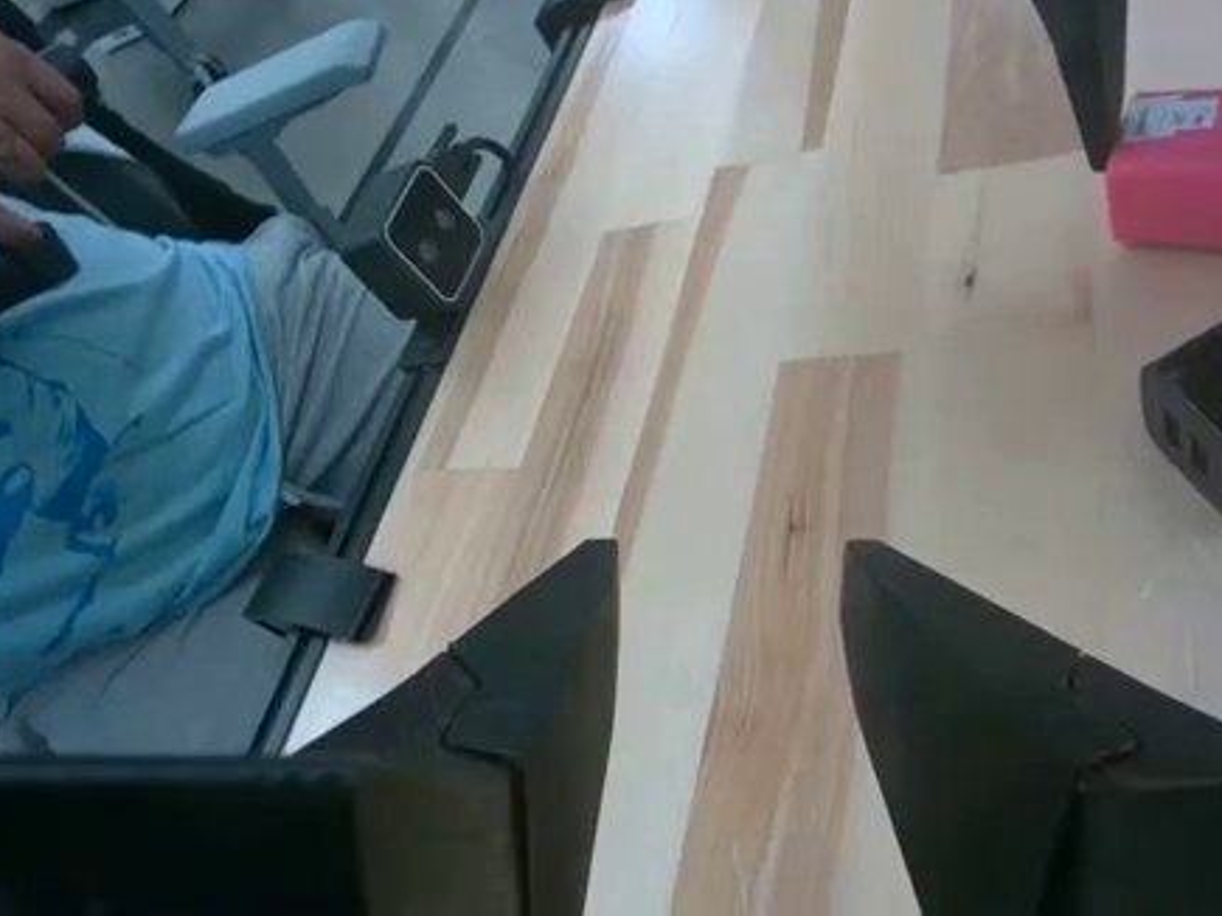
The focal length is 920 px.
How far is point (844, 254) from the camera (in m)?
0.304
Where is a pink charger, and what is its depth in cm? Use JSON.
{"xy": [1195, 158], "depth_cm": 22.6}
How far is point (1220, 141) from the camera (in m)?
0.224
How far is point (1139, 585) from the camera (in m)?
0.204
